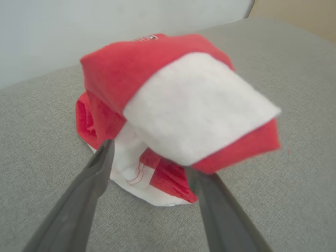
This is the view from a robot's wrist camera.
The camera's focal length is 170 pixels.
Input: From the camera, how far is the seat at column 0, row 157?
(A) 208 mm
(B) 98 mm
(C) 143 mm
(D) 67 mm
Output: C
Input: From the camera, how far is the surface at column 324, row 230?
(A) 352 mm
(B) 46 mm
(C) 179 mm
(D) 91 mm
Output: C
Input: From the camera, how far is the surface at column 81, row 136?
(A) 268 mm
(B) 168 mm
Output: B
